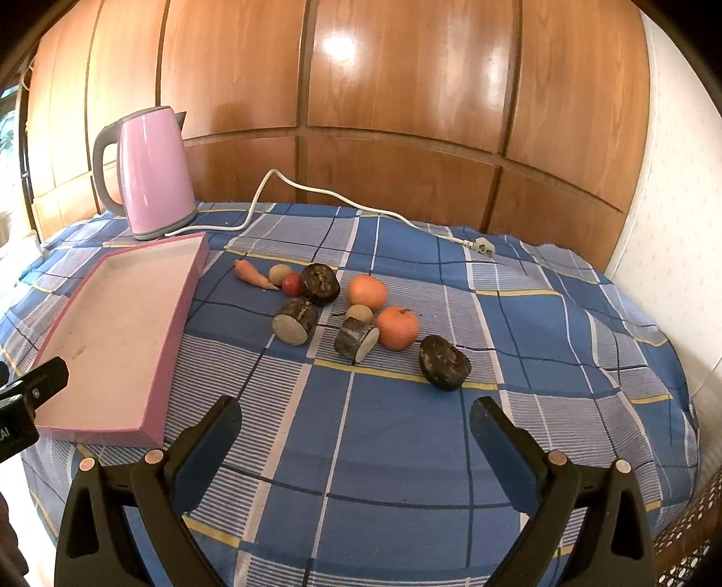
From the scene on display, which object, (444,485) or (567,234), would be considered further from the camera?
(567,234)

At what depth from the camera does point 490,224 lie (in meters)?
0.507

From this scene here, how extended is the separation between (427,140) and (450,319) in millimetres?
357

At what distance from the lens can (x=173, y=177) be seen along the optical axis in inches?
14.47

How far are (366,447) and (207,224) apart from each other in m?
0.458

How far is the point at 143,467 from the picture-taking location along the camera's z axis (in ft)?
0.176

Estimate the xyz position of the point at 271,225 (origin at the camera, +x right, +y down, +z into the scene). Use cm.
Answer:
(-14.1, -15.2, 44.0)

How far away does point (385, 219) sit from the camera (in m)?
0.440

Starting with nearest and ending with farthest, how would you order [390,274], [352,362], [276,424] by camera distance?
[276,424], [352,362], [390,274]

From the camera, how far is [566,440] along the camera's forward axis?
172 millimetres

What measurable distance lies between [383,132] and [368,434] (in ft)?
1.606

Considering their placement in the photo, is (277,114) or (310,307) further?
(277,114)

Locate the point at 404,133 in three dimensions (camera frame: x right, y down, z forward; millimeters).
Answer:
(91, -334, 427)

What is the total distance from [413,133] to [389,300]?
1.123 ft

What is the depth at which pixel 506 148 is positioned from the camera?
40.5cm

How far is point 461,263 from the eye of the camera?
14.26 inches

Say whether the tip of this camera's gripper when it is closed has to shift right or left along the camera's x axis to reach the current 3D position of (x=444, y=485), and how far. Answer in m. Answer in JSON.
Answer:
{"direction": "right", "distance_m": 0.058}

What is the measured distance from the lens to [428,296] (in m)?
0.324

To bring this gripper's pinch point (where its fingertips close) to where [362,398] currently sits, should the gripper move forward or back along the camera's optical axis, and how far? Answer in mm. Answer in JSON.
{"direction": "forward", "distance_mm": 77}

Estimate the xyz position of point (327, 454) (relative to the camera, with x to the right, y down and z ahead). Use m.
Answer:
(-0.018, 0.092, 0.166)

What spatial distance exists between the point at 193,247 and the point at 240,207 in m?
0.196

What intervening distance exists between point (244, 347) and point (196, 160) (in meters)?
0.534

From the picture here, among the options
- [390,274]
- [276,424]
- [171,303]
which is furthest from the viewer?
[390,274]

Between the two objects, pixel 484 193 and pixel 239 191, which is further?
pixel 239 191

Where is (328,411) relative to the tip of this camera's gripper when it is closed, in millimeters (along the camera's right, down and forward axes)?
(-20, 34, 65)

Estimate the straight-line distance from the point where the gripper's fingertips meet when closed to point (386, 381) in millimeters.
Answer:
97

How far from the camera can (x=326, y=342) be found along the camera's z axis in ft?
0.822
